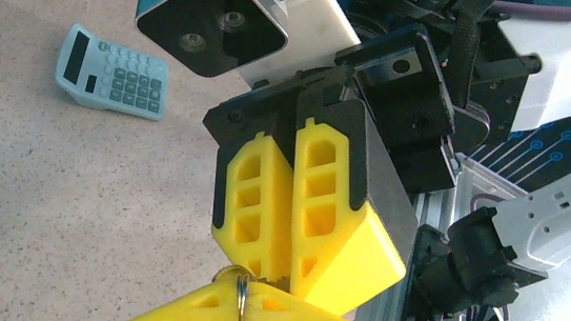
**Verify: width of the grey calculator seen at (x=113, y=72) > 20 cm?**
No

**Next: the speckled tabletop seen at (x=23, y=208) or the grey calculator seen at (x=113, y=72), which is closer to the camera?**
The closer one is the speckled tabletop.

